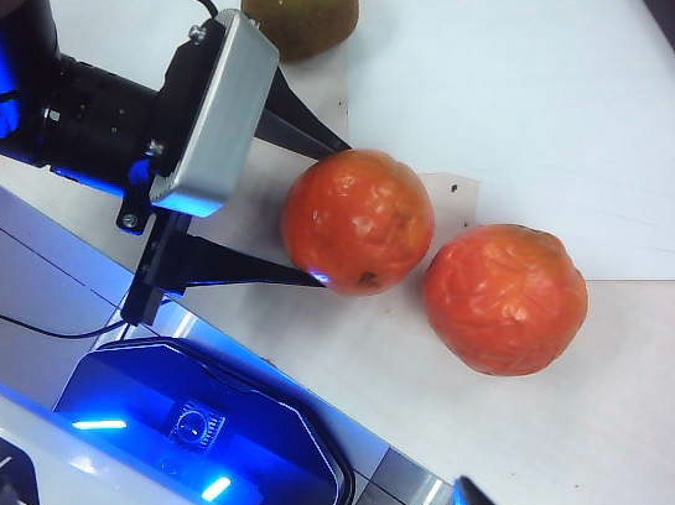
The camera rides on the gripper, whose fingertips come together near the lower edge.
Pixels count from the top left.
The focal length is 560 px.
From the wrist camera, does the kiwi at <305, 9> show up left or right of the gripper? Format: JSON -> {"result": "right"}
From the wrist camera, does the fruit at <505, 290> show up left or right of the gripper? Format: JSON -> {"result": "right"}
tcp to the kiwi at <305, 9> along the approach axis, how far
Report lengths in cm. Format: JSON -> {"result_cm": 29.8}
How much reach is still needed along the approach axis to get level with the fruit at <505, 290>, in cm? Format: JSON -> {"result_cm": 15.4}
